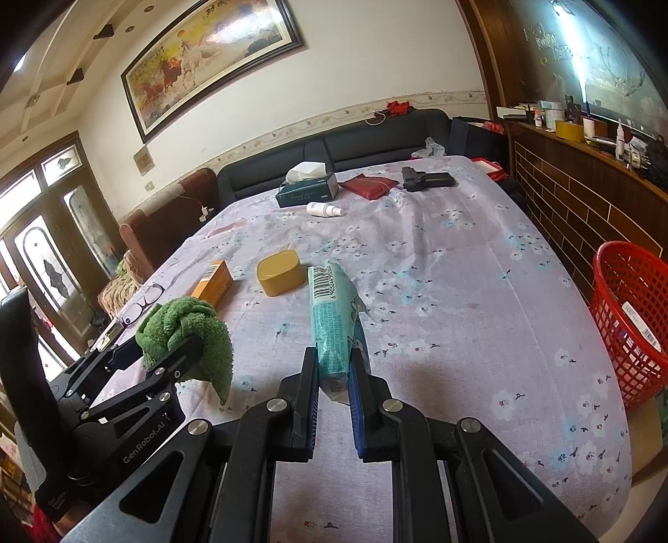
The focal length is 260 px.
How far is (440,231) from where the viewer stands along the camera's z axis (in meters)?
0.359

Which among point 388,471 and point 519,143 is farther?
point 519,143

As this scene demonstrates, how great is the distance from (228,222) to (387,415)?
776 mm

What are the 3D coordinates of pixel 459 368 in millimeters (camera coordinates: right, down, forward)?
(111, 68, 191)

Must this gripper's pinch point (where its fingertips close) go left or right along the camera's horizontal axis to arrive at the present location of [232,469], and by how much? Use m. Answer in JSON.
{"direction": "left", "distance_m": 0.024}

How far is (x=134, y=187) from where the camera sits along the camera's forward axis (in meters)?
2.300

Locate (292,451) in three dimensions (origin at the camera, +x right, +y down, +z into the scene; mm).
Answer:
(-10, 47, 63)

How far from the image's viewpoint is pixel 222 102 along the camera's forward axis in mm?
1571

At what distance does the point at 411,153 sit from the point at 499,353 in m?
1.438

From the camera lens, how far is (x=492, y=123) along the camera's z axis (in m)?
0.957

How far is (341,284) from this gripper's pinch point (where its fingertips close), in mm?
41

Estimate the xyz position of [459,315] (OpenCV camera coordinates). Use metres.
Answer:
(0.131, 0.027, 0.234)

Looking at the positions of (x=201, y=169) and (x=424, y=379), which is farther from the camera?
(x=201, y=169)

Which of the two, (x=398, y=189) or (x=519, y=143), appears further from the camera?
(x=519, y=143)

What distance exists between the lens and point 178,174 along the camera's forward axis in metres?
2.104

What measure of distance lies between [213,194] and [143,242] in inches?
30.80

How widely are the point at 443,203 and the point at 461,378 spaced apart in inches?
13.87

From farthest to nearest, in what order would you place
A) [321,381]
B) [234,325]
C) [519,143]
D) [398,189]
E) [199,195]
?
[199,195] → [519,143] → [398,189] → [234,325] → [321,381]

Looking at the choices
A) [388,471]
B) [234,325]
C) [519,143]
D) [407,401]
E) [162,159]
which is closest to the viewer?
[388,471]

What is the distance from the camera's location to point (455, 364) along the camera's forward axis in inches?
7.71

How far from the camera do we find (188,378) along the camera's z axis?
0.552ft

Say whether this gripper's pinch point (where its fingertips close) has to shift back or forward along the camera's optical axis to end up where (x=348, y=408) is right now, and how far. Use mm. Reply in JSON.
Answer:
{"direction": "forward", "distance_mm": 69}

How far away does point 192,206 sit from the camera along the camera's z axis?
69.12 inches

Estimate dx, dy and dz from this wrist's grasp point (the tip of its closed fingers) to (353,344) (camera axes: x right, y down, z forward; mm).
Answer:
(10, -11, -12)

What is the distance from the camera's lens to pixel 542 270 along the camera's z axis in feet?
0.750

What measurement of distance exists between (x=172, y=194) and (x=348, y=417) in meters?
2.037

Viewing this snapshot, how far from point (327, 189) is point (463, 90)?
156.2 cm
